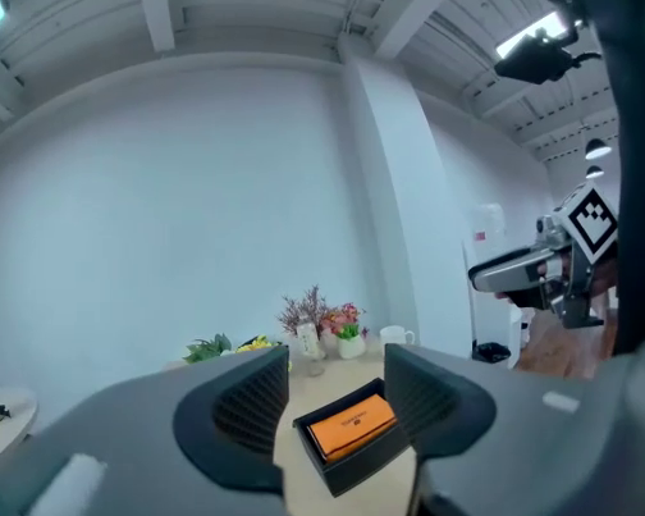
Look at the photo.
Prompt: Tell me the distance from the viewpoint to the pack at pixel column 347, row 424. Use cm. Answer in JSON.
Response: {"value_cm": 27.5}

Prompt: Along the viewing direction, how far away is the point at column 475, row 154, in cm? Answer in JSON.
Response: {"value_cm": 168.2}

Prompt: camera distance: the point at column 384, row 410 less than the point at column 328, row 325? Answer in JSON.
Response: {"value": true}

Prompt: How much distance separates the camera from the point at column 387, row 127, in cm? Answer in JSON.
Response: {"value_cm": 102.5}

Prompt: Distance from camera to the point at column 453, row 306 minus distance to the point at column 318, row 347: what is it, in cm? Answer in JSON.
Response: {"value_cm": 45.1}

